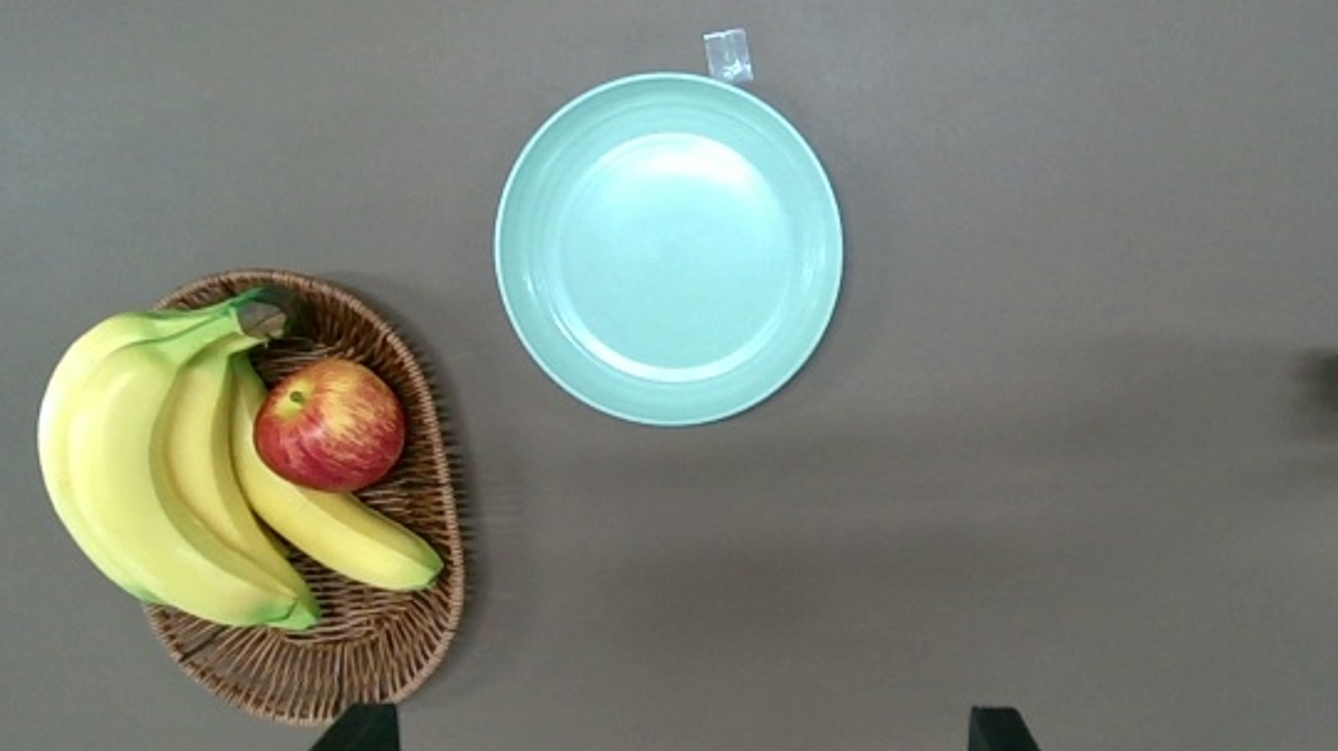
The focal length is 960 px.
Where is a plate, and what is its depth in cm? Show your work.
Position in the image: (667, 249)
Edge pixels: (670, 75), (670, 425)
Size in the image = 425 - 75 = 350 px
Real size ≈ 19.7 cm
Distance = focal length × real size / size in the image = 960 × 19.7 / 350 = 54.0 cm
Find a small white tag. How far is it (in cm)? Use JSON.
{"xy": [724, 55], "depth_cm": 54.2}
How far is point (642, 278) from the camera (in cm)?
56.0
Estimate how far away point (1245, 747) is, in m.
0.588
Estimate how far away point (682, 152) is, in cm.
54.8
